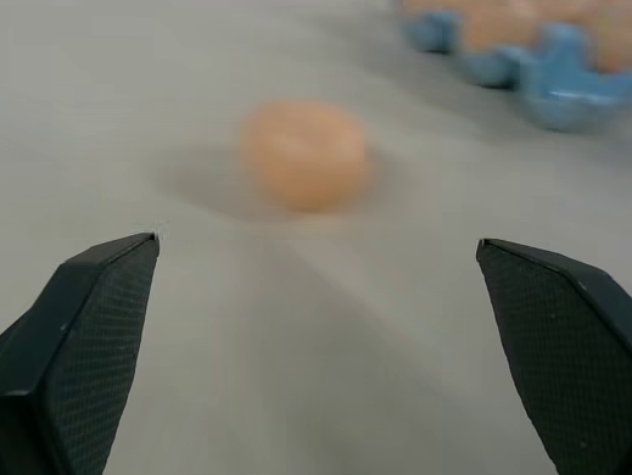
Question: What's the straight distance from point <510, 255> over to the loose egg at <303, 156>?
Answer: 3.1 inches

Question: Find the distance between point <510, 255> and the camera.
Answer: 3.7 inches

Question: How big is the depth gap between point <440, 33> and the loose egg at <303, 156>?
Answer: 4.5 inches

Question: Would point <205, 207> be more than 3 inches from the camera in this shot?
Answer: Yes

